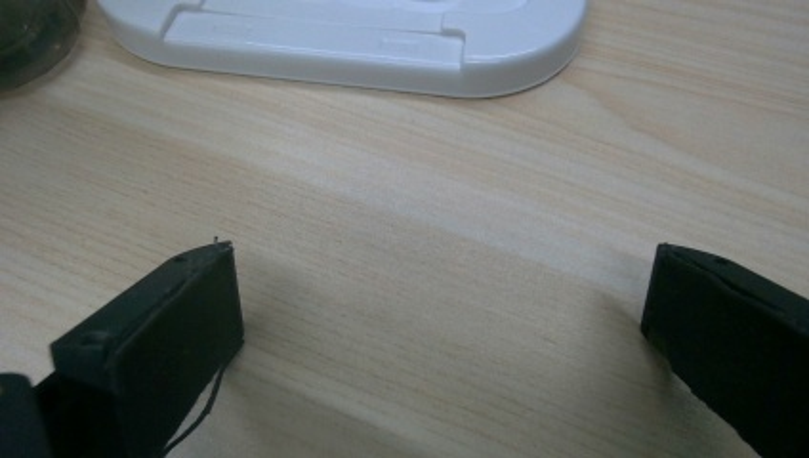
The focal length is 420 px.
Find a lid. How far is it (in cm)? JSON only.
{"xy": [382, 37], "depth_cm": 12.8}
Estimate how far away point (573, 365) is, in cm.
9.4
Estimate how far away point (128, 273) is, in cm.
10.5
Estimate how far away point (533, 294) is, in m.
0.101
